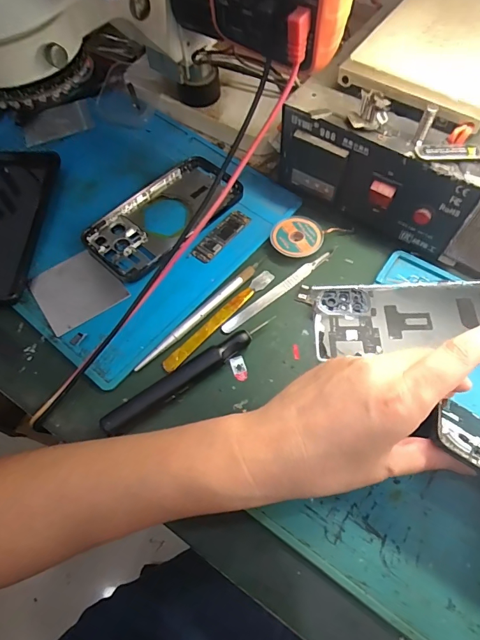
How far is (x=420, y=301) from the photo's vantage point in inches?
12.16

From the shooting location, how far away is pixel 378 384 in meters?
0.20

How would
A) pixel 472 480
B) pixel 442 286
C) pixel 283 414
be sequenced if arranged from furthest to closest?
1. pixel 442 286
2. pixel 472 480
3. pixel 283 414

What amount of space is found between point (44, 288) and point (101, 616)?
0.37 meters

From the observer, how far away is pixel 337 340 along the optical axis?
295 mm

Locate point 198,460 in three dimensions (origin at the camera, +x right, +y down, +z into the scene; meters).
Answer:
(-0.022, 0.076, 0.204)

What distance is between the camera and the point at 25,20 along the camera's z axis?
0.705ft

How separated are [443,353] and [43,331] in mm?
278

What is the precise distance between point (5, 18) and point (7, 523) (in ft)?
0.86

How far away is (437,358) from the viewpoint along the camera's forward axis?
19.6 cm

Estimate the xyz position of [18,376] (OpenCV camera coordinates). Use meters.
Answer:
(-0.167, 0.043, 0.294)

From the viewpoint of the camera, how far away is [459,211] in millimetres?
281

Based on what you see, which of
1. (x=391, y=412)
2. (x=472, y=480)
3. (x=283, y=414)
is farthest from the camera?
(x=472, y=480)

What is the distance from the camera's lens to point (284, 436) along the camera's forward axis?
0.666ft

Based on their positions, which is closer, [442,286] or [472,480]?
[472,480]

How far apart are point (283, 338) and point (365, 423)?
0.12m

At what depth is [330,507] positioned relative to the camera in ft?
0.80

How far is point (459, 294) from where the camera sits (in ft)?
1.01

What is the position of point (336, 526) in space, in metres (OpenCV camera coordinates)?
(0.061, 0.132, 0.237)

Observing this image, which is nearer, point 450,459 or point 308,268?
point 450,459

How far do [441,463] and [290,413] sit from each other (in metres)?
0.10

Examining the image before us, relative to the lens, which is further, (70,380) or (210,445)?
(70,380)

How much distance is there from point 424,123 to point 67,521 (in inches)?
13.11
